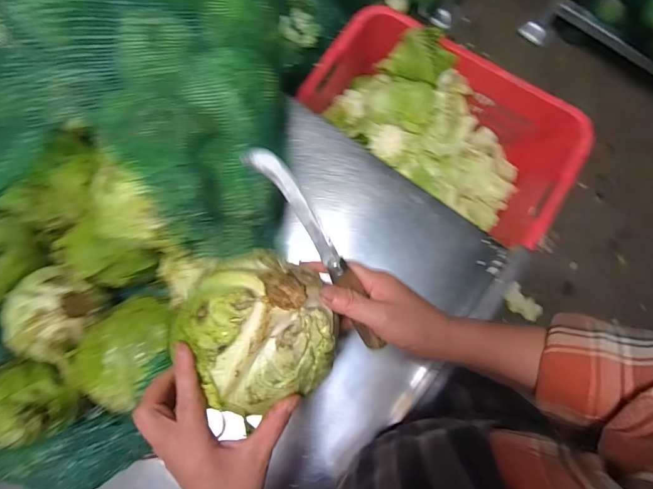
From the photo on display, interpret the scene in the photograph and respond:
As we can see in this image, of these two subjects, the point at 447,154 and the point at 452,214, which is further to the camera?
the point at 447,154

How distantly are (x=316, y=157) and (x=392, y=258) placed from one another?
0.200m

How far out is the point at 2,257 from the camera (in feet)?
1.472

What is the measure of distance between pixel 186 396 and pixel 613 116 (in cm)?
176.5

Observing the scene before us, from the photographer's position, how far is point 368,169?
582 mm

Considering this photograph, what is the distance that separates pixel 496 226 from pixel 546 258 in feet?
1.903

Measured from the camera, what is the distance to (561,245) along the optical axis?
136.6cm

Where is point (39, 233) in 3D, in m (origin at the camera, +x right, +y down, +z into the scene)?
(-0.377, -0.014, 0.474)

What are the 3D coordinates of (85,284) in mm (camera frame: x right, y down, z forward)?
(-303, 51, 453)

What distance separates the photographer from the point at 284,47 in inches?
38.89

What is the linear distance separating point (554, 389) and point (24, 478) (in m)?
0.550

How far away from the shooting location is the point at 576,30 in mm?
1404

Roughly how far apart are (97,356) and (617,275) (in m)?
1.608

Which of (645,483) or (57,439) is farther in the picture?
(57,439)

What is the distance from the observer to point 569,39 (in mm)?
1434

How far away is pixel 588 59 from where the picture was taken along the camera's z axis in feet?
4.644

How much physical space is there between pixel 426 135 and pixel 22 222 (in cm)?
80.7

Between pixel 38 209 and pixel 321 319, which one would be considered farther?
pixel 38 209

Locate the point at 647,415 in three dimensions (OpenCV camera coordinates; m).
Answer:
(0.208, 0.111, 0.236)

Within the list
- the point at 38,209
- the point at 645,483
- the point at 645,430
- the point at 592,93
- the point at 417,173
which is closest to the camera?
the point at 645,483

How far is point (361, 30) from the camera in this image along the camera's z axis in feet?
2.809

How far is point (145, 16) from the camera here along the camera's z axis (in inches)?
19.32

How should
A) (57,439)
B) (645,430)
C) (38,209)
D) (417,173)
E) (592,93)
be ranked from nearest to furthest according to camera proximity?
(645,430)
(57,439)
(38,209)
(417,173)
(592,93)
